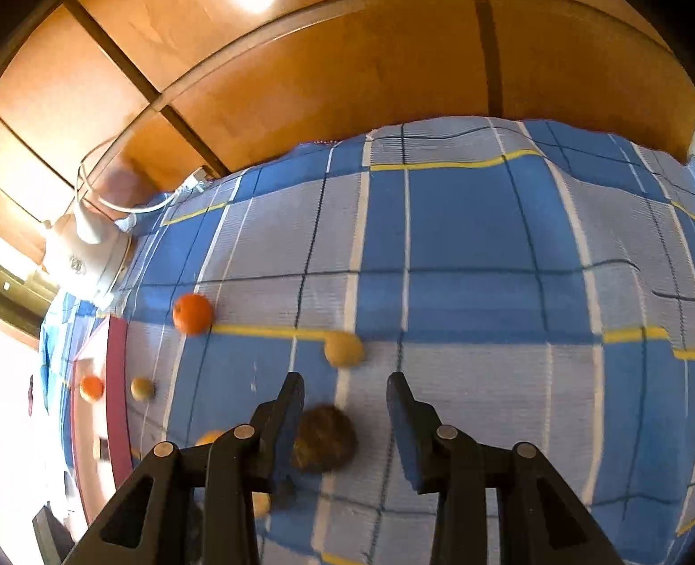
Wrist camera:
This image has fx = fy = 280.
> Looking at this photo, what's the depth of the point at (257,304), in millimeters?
~221 mm.
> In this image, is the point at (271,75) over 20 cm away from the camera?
Yes.
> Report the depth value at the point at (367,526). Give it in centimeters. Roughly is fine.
~12 cm.
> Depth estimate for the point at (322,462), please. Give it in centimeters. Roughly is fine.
~13 cm.
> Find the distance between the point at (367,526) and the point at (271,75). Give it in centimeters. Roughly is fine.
~41 cm.
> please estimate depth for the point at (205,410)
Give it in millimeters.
~191 mm.
